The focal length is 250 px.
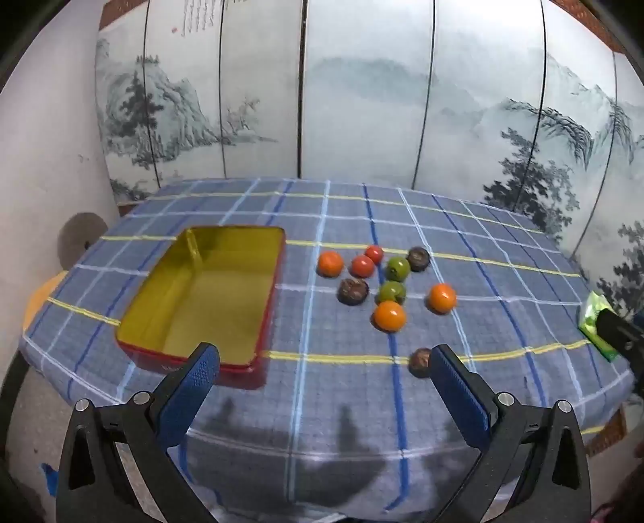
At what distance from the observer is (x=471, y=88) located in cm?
63.4

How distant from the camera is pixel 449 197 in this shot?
0.680m

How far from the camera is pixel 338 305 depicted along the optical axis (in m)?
0.325

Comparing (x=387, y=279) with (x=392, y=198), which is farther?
(x=392, y=198)

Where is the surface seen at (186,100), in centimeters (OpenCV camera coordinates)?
(-72.9, -91.5, 94.1)

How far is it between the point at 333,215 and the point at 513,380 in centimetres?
45.1

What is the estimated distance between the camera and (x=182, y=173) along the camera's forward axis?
1.223 metres

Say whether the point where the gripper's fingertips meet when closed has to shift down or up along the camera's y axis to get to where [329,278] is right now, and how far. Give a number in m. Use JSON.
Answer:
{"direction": "up", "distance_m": 0.025}

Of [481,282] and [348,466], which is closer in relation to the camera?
[348,466]

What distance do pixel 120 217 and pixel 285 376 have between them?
6.721 ft

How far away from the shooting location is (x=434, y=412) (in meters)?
0.209

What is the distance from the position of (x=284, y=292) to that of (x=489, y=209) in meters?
0.716

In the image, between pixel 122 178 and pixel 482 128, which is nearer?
pixel 482 128

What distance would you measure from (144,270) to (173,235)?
114mm

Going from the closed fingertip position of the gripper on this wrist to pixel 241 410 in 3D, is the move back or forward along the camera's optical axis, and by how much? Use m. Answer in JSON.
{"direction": "forward", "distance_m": 0.077}

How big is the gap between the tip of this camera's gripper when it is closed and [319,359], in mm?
145

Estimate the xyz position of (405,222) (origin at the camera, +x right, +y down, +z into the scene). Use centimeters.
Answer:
(18.4, -10.9, 52.1)

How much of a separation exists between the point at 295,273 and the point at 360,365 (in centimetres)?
17.3

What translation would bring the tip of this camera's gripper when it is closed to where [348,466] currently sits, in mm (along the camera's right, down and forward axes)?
(24, 139, 39)

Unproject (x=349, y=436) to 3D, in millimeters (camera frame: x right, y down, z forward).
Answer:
(26, 154, 194)

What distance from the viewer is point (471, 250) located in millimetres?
449

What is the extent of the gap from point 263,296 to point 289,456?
0.210m

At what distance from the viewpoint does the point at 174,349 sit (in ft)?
0.821

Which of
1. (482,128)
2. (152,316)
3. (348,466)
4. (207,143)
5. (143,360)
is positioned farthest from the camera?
(207,143)

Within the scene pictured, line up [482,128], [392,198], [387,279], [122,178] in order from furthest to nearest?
[122,178] > [482,128] > [392,198] > [387,279]

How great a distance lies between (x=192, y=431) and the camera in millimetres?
180

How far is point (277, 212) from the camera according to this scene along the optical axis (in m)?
0.523
